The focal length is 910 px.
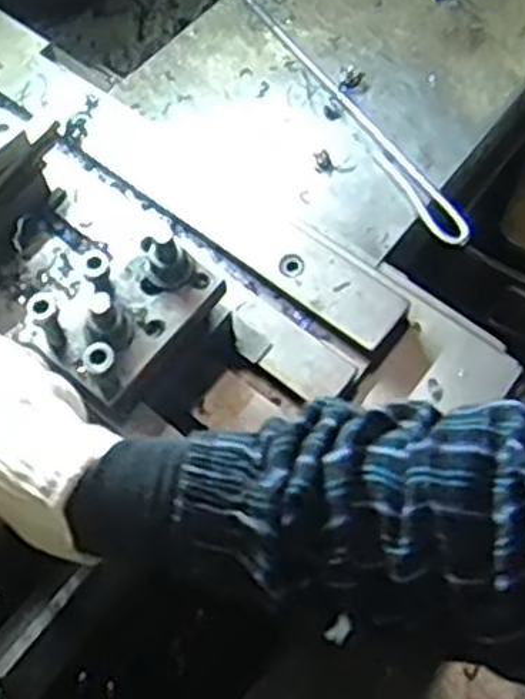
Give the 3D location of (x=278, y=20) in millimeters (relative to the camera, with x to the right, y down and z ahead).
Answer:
(15, -307, 812)

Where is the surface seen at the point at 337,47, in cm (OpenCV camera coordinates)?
(6.8, -27.5, 79.7)

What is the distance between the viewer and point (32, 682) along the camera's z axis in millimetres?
650

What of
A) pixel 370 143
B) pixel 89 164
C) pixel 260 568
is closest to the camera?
pixel 260 568

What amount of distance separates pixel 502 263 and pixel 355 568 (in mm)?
493

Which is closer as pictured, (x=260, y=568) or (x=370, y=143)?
(x=260, y=568)

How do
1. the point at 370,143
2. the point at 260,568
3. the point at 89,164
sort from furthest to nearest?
the point at 370,143, the point at 89,164, the point at 260,568

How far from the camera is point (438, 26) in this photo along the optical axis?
0.81m

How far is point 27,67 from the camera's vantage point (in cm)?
67.9

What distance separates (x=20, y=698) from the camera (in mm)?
648

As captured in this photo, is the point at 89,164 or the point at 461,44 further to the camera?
the point at 461,44

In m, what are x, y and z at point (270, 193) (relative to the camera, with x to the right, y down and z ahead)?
(0.006, -0.126, 0.722)

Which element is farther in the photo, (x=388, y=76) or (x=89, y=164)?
(x=388, y=76)

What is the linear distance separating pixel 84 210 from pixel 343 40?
0.32 metres

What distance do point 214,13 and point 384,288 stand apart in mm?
380

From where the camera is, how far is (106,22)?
43.93 inches

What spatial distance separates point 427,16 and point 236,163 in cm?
25.2

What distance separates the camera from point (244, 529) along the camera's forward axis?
0.41 m

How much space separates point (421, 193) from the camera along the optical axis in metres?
0.71

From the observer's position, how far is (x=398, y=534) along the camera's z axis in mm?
392

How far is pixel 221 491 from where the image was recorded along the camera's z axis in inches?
16.24
